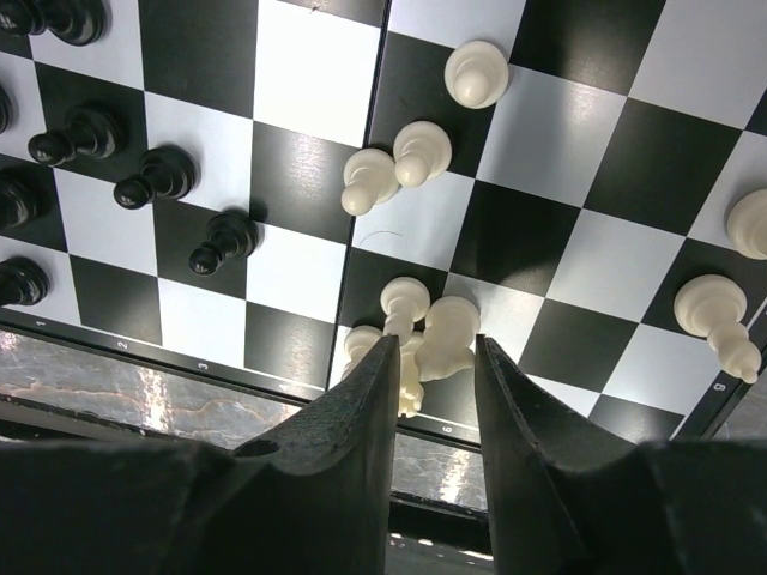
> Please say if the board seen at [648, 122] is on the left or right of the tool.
right
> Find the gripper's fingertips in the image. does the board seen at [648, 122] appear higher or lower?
higher
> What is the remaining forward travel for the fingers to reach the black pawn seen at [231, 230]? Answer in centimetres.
3 centimetres
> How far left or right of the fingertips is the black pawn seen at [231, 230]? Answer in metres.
left 0.06 metres
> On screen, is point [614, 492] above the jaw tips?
no
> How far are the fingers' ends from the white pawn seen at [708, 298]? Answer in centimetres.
8 centimetres
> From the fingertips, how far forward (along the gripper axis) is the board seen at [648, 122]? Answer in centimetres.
4 centimetres
